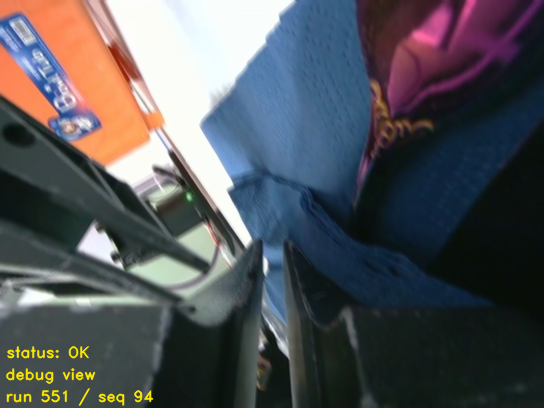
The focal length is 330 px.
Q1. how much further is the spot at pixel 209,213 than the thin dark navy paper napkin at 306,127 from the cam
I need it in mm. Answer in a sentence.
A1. Relative to the camera, the spot at pixel 209,213 is deeper than the thin dark navy paper napkin at 306,127 by 405 millimetres.

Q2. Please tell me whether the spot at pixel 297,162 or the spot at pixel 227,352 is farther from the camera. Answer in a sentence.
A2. Between the spot at pixel 297,162 and the spot at pixel 227,352, the more distant from the lens is the spot at pixel 297,162.

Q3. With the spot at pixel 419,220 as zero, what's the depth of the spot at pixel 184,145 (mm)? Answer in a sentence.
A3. The range offset of the spot at pixel 184,145 beyond the spot at pixel 419,220 is 324 millimetres.

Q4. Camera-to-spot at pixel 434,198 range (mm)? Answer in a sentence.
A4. From the look of it, the spot at pixel 434,198 is 63 millimetres from the camera.

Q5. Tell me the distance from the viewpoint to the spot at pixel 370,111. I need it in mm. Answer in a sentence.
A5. The distance from the camera to the spot at pixel 370,111 is 67 millimetres.

